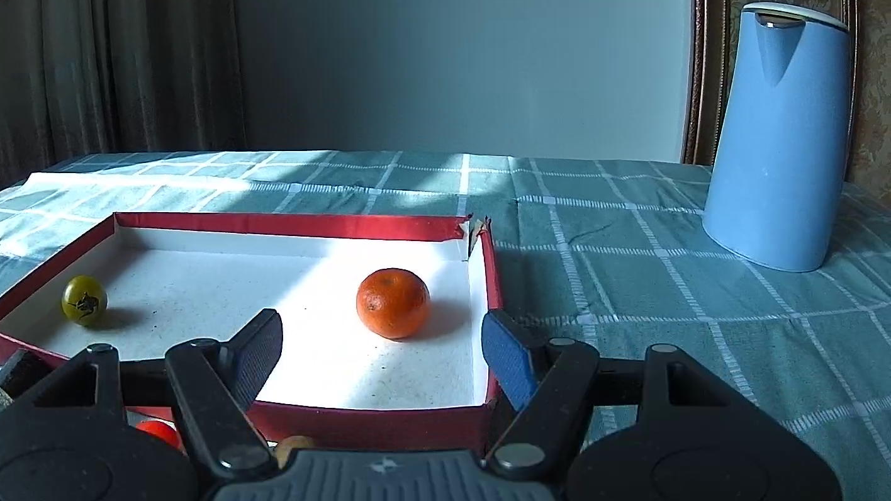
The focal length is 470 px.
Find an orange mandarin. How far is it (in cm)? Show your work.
Pixel: (392, 304)
Endpoints: (355, 304), (430, 304)
Apparent span = 430 - 355 = 75 px
Real span ≈ 4.2 cm
Distance = focal length · real span / apparent span = 470 · 4.2 / 75 = 26.3 cm
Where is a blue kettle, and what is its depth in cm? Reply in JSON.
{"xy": [778, 139], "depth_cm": 29.0}
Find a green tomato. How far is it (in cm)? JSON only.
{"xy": [84, 301], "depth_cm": 26.2}
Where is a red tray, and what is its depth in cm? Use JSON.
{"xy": [375, 416], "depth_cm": 17.5}
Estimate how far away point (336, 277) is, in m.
0.333
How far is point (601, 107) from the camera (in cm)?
95.0
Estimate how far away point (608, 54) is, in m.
0.900
